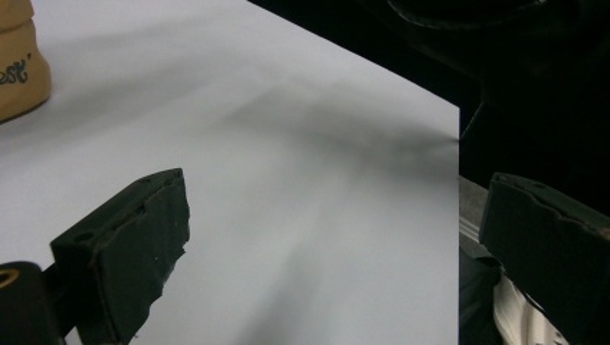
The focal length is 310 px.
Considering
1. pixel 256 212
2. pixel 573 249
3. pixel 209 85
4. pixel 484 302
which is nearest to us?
pixel 573 249

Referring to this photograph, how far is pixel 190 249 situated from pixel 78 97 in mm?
161

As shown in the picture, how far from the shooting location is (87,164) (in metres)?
0.199

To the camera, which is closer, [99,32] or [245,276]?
[245,276]

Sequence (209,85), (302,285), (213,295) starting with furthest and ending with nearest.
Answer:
(209,85) → (302,285) → (213,295)

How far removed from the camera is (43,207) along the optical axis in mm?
170

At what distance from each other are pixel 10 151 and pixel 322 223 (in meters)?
0.202

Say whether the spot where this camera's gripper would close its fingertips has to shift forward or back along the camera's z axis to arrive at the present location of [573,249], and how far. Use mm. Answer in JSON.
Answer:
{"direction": "back", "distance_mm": 50}

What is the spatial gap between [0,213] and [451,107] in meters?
0.517

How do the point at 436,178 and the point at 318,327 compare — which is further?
the point at 436,178

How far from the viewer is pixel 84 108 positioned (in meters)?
0.233

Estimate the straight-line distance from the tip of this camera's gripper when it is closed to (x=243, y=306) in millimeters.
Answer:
94

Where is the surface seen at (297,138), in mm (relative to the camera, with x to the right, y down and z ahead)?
(-7, -32, 292)

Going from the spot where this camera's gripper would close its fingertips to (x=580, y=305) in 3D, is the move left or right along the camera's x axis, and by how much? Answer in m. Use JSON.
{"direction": "right", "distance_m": 0.045}

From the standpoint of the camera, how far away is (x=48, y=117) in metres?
0.216

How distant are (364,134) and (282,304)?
0.214 m

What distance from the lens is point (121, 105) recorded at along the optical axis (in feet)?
0.813

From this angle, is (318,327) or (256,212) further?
(256,212)

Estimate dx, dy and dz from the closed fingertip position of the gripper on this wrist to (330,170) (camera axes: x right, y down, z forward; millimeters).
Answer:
(12, -10, 161)

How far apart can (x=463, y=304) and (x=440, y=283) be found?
0.219 feet

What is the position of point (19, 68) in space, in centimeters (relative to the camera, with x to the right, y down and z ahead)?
(-17.7, -6.5, 19.2)

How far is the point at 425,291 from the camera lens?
214mm

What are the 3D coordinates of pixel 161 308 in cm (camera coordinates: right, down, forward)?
(-7.1, 6.7, 15.4)

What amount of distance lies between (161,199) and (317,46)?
0.456 metres

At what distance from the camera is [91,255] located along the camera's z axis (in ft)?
0.178

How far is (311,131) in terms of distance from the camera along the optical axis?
1.010 feet

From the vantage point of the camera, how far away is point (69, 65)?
263 mm
